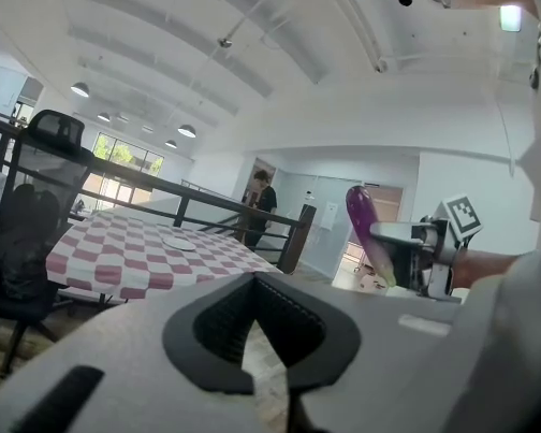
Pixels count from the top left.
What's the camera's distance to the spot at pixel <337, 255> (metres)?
3.883 m
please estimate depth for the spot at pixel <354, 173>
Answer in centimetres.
354.5 cm
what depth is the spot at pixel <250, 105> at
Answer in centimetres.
401.9 cm
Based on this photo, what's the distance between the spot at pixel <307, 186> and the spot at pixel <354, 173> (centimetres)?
148.6 cm
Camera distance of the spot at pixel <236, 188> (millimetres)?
4281 mm
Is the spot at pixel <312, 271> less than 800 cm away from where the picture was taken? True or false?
true
